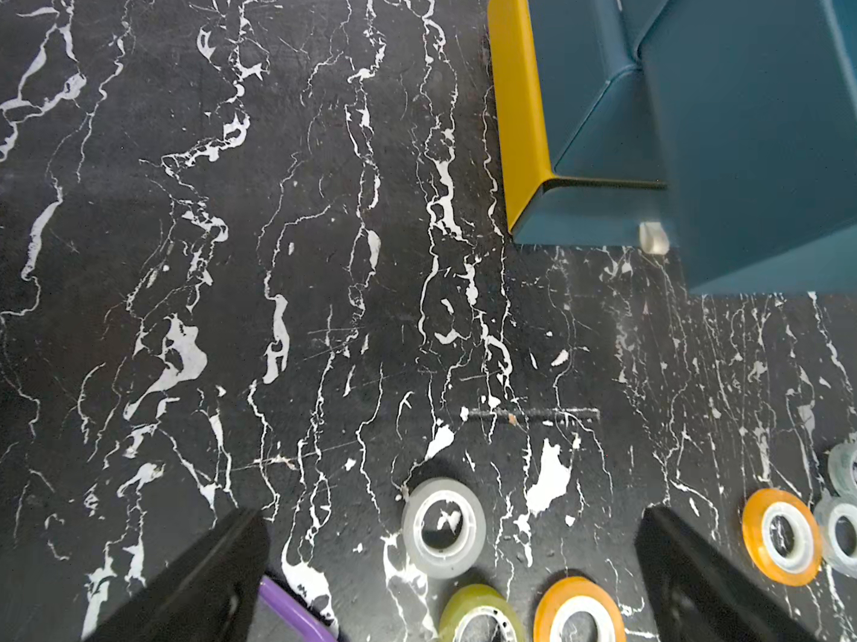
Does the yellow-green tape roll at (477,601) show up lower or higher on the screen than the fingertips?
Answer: lower
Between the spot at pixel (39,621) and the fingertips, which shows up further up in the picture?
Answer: the fingertips
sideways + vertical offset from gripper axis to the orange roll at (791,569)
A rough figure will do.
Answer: 22 centimeters to the right / 18 centimeters down
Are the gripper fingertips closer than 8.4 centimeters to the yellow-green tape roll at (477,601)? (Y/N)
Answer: N
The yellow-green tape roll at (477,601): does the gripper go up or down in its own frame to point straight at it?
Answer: down
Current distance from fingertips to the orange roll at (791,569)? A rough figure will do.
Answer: ~30 centimeters
